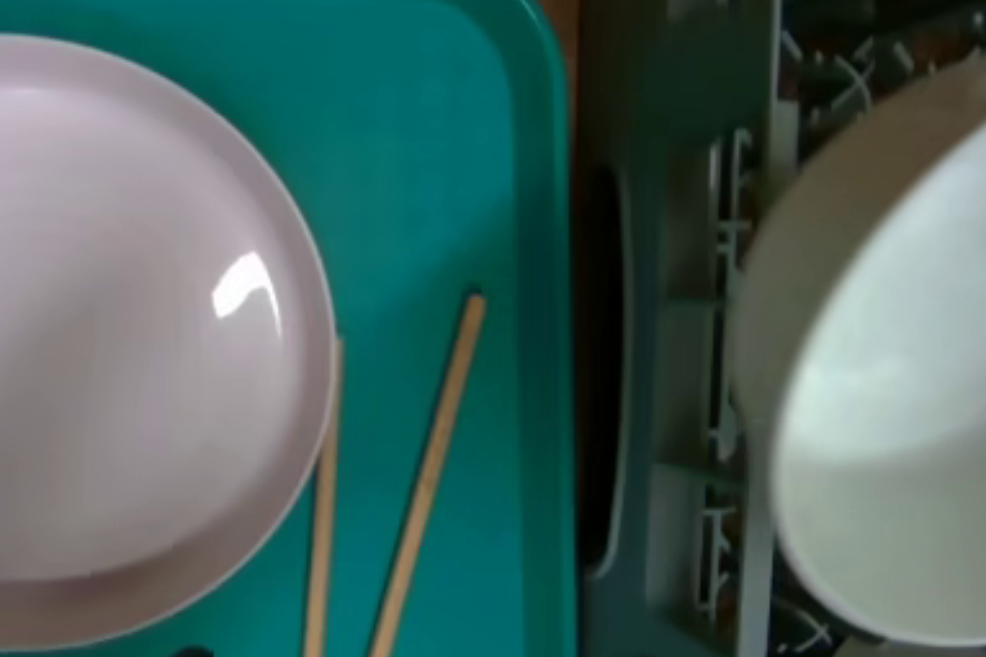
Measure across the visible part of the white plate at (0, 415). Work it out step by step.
Real size ≈ 18.4 cm
Edges: (0, 37), (0, 645)
Apparent size = 645 - 37 = 608 px
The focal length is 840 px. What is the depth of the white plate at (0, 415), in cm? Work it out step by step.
Distance = focal length · real size / apparent size = 840 · 18.4 / 608 = 25.4 cm
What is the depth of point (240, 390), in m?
0.284
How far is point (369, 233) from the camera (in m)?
0.295
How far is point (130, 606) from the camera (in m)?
0.273
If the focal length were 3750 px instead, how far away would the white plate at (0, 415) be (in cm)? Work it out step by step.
Distance = focal length · real size / apparent size = 3750 · 18.4 / 608 = 113.5 cm
